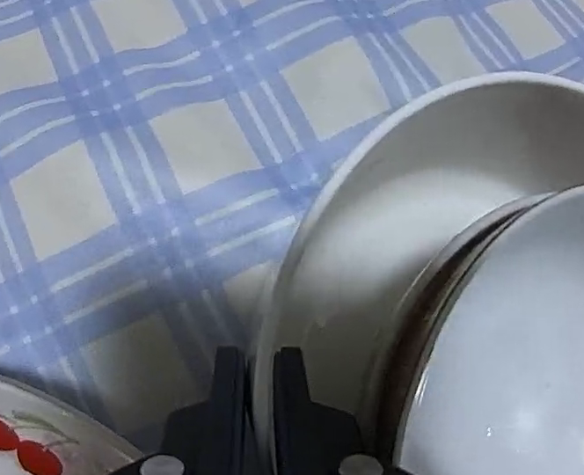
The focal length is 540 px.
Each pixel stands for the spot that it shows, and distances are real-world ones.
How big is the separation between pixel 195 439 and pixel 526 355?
0.10 metres

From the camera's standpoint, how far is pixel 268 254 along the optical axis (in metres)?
0.16

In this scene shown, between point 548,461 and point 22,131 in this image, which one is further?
point 22,131

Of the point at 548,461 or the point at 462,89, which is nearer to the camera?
the point at 462,89

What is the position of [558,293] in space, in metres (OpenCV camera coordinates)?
(0.070, 0.015, 0.130)

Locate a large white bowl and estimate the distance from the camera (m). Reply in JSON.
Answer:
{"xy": [445, 180], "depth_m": 0.145}

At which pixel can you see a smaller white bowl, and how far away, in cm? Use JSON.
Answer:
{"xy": [577, 356], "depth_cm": 13.7}

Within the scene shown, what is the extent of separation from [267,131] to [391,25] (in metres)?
0.07

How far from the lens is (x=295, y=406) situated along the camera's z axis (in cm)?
9.4

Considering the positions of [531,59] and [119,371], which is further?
[531,59]

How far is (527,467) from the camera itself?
0.14 metres

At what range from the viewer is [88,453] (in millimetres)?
121

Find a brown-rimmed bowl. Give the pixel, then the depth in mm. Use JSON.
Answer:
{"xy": [423, 303], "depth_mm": 107}

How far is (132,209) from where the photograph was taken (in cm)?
16.0

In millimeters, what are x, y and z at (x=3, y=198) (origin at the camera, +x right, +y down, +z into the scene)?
(-92, -12, 156)

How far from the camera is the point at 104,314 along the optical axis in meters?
0.15

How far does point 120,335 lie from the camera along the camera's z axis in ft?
0.50

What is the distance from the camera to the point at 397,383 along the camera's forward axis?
100mm

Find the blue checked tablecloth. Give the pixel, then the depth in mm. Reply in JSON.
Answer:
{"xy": [93, 4], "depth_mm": 179}

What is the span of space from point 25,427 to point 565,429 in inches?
5.91

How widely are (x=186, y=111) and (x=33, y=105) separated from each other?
0.173 feet
